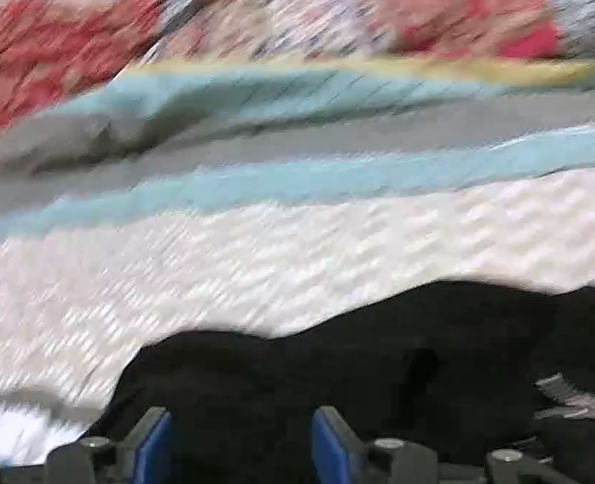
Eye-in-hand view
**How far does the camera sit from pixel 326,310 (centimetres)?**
37.1

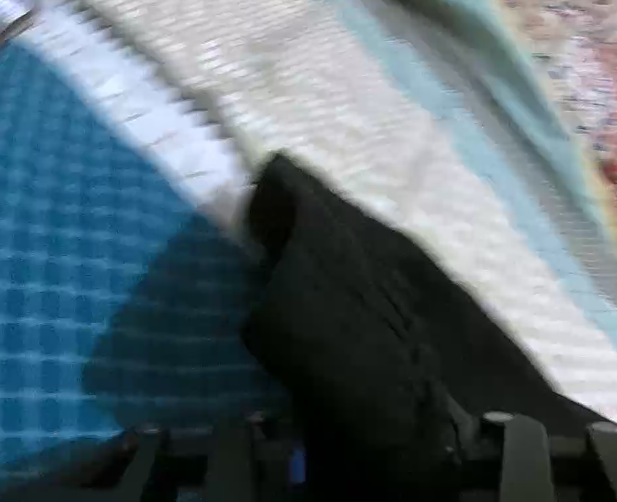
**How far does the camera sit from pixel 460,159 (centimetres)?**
45.8

